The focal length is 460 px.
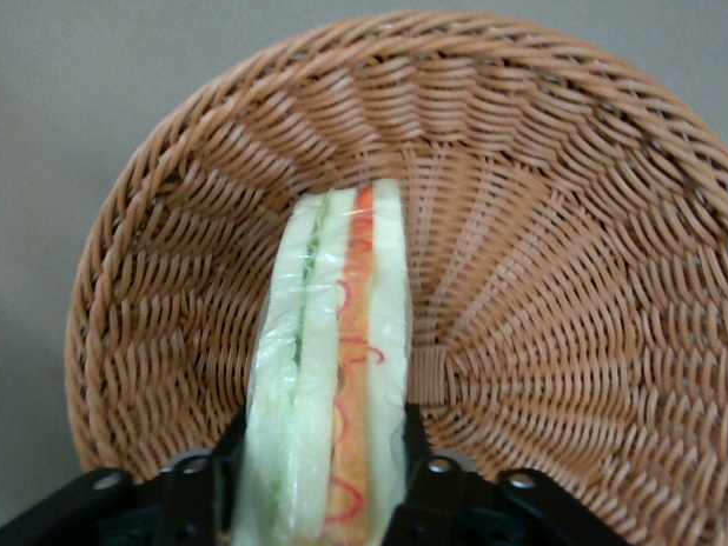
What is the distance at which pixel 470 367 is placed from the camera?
0.730 feet

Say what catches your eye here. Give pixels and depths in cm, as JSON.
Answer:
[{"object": "sandwich", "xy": [333, 379], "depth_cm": 13.8}]

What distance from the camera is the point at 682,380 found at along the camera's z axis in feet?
0.666

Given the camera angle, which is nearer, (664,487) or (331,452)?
(331,452)

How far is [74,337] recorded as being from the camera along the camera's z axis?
18.7 cm

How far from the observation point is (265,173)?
0.203 metres

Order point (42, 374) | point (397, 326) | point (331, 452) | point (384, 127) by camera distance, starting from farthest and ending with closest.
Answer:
point (42, 374)
point (384, 127)
point (397, 326)
point (331, 452)

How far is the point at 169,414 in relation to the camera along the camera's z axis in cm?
22.1

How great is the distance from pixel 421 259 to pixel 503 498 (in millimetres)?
125

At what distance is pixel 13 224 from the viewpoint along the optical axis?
240 mm

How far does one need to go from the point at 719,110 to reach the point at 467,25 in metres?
0.137

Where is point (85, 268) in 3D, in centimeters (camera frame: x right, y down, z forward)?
(-11.1, -0.2, 18.1)

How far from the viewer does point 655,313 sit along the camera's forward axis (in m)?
0.207

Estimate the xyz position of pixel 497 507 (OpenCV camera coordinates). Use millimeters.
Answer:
(31, 55, 105)

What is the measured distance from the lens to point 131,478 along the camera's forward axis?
0.113 metres

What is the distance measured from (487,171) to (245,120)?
0.350ft

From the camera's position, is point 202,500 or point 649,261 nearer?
point 202,500

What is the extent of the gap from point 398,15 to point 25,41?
7.43 inches
